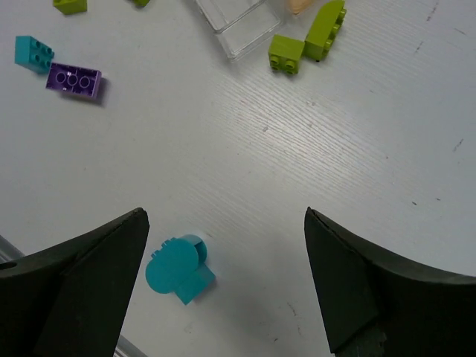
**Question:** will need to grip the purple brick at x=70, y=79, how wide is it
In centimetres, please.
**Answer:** 3.2

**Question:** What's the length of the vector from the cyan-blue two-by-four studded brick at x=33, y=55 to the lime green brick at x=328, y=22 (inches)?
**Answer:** 12.9

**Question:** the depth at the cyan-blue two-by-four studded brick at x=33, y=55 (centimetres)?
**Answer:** 33.3

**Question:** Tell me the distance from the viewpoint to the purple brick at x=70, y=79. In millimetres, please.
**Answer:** 332

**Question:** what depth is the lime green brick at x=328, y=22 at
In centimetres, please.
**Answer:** 27.2

